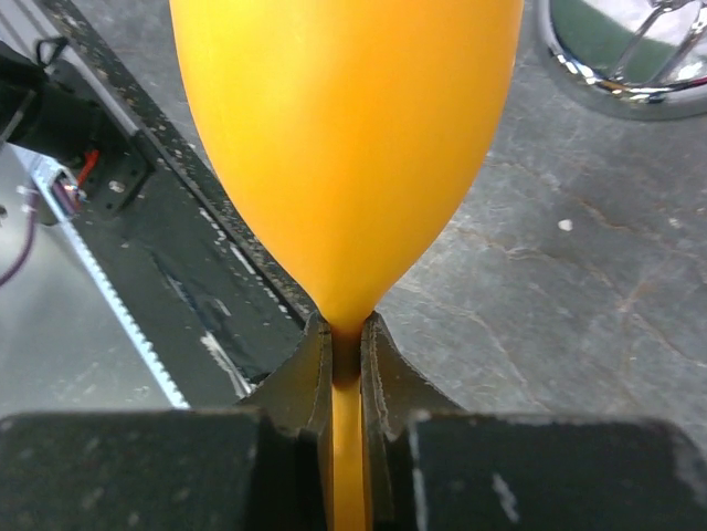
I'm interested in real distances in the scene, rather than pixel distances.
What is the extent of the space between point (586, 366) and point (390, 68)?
24.1cm

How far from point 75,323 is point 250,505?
48.7cm

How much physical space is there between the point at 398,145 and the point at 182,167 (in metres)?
0.375

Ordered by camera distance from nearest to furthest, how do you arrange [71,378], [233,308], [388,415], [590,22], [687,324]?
[388,415] < [687,324] < [590,22] < [233,308] < [71,378]

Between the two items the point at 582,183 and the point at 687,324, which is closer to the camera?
the point at 687,324

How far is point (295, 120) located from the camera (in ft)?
0.289

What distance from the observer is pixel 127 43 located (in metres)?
0.471

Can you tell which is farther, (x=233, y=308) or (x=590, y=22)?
(x=233, y=308)

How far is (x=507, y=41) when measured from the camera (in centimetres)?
9.6

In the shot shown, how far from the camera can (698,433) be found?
243 millimetres

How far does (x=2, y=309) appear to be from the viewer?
1.623ft

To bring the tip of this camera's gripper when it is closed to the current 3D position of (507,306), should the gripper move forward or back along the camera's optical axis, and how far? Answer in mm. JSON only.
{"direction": "forward", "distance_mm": 140}

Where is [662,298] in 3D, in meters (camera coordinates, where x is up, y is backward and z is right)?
(-0.018, -0.257, 0.168)

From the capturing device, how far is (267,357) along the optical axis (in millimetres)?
355

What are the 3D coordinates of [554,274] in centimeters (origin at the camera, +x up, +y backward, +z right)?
(-0.6, -28.1, 11.9)

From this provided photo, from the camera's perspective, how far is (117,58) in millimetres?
475

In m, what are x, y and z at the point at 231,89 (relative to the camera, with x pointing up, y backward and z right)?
(0.033, -0.091, -0.023)

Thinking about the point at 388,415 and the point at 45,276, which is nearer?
the point at 388,415

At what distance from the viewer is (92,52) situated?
19.36 inches

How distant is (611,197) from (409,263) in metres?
0.210

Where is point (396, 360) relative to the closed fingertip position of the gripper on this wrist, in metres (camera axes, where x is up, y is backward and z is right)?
(-0.003, 0.047, 0.010)

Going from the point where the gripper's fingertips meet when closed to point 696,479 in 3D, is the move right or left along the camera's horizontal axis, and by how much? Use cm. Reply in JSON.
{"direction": "right", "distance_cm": 2.4}

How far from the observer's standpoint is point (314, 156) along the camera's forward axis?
9.1 cm

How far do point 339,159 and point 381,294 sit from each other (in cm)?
4.6

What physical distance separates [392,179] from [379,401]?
43 millimetres

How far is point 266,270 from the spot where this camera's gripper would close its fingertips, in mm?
234

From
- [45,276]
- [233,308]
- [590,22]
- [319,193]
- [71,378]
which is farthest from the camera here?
[45,276]
